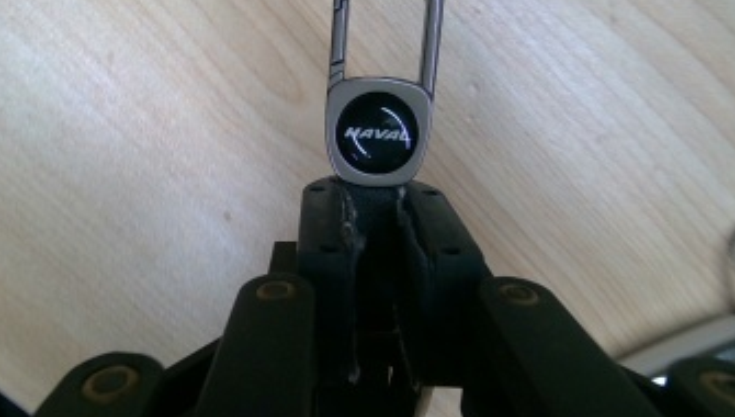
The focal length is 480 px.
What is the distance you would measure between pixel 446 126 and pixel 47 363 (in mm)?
146

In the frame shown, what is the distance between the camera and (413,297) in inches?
3.31

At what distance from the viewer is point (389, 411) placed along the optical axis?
0.09 m

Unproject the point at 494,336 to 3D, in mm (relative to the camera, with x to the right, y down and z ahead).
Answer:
(18, 18, 68)

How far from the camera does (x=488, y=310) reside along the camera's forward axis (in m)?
0.07

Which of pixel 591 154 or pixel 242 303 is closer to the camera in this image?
pixel 242 303

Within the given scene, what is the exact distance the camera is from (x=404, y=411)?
88 millimetres

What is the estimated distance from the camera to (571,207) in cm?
15.3

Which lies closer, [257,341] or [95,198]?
[257,341]

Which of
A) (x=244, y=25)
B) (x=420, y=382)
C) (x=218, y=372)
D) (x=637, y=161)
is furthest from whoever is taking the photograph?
(x=637, y=161)

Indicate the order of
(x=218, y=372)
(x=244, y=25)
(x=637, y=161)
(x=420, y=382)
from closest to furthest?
(x=218, y=372) → (x=420, y=382) → (x=244, y=25) → (x=637, y=161)

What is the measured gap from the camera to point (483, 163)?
14.7cm

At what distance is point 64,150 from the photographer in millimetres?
133

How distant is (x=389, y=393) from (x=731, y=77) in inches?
5.55

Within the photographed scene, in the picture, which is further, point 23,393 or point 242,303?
point 23,393

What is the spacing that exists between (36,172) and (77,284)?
1.43 inches

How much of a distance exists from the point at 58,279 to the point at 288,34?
0.10 metres

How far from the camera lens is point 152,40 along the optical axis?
0.13 metres

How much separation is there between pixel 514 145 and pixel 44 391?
16.8cm

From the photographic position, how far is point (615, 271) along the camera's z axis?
15.9 centimetres

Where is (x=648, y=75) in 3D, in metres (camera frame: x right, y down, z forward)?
(0.083, -0.039, 0.146)

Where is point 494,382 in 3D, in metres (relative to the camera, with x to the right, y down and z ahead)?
(0.018, 0.025, 0.070)
